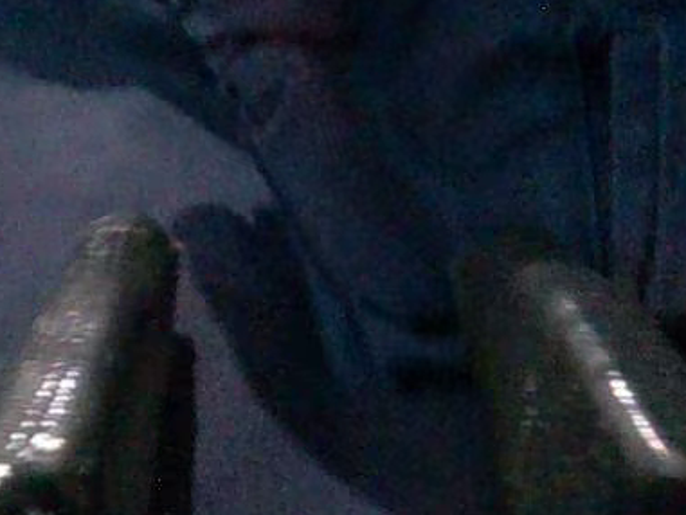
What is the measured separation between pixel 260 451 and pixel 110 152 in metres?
0.06

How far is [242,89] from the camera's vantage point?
4.57 inches

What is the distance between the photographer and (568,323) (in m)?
0.07

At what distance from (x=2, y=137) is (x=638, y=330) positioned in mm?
107

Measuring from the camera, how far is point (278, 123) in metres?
0.11

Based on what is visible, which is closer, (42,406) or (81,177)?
(42,406)

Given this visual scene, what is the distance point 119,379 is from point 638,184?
0.07m

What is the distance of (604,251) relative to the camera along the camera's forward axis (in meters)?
0.10

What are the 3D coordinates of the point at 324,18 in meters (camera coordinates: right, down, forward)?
(-0.003, -0.037, 0.114)

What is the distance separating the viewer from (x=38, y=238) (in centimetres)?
11.5

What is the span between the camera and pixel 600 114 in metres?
0.10

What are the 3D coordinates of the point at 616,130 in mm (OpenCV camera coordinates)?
(36, -17, 101)

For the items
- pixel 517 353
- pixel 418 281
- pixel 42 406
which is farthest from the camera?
pixel 418 281

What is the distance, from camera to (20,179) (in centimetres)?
12.1

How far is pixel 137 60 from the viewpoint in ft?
0.43

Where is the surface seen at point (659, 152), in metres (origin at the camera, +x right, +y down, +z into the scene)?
(0.040, -0.014, 0.098)

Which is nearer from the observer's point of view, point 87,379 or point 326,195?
point 87,379

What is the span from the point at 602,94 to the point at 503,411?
4.6 centimetres

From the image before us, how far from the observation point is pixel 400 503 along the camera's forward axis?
93 mm

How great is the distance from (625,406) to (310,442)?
0.05 metres

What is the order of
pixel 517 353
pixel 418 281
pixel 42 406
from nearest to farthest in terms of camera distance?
1. pixel 42 406
2. pixel 517 353
3. pixel 418 281

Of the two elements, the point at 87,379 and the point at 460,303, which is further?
the point at 460,303

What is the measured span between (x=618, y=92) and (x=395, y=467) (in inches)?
2.27
